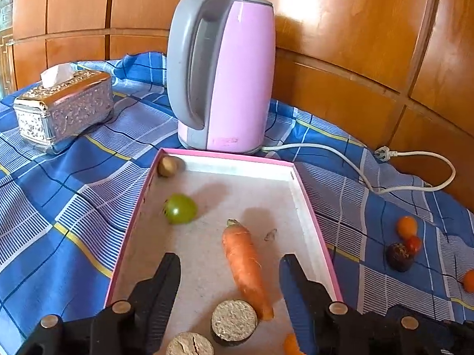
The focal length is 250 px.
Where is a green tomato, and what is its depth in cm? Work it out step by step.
Position in the image: (179, 207)
Opposite edges: (163, 208), (197, 208)
Span in pixels = 197 - 163 = 34 px
True span: about 3.5 cm
Depth = focal length * true span / span in pixels = 250 * 3.5 / 34 = 25.7 cm
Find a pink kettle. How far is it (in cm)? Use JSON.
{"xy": [222, 43], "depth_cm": 26.5}
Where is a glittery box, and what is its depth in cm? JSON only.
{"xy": [52, 115], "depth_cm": 30.0}
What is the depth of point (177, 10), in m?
0.212
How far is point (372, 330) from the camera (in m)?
0.065
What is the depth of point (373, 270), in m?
0.257
